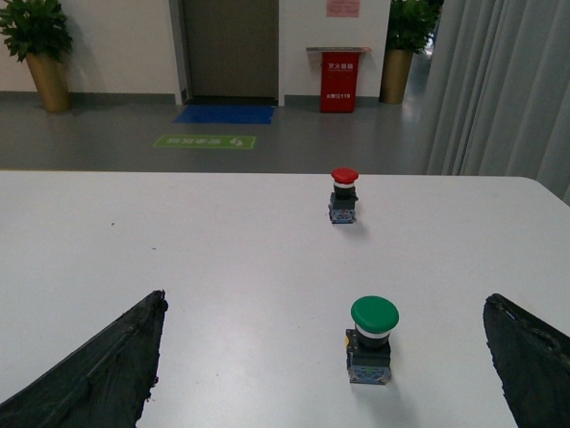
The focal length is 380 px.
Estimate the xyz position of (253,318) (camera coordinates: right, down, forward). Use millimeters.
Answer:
(-33, 109, 397)

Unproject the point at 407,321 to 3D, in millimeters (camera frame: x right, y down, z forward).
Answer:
(126, 111, 393)

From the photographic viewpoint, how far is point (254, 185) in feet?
2.18

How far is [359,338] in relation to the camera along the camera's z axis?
0.30 metres

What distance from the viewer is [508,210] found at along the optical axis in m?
0.60

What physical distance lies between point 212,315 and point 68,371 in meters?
0.34

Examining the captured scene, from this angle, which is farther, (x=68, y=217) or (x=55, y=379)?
(x=68, y=217)

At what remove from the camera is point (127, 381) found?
7.9cm

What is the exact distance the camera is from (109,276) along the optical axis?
18.06 inches

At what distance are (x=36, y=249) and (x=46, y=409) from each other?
21.01 inches

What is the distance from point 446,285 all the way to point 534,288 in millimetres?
104

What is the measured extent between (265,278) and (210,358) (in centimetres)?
12.5

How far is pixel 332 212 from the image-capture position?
1.816 feet

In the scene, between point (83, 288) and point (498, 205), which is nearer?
point (83, 288)

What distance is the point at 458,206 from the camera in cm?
60.5

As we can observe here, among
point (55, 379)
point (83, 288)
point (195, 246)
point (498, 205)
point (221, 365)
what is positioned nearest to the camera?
point (55, 379)

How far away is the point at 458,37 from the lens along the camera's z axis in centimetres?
147.0

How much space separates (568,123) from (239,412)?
1.06 meters

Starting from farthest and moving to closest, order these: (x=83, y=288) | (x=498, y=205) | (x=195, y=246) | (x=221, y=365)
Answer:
(x=498, y=205) > (x=195, y=246) > (x=83, y=288) > (x=221, y=365)

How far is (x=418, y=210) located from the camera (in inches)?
23.39

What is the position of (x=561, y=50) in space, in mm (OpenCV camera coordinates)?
(713, -421, 979)

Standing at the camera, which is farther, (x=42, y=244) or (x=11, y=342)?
(x=42, y=244)

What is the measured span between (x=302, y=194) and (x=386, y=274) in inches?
8.81
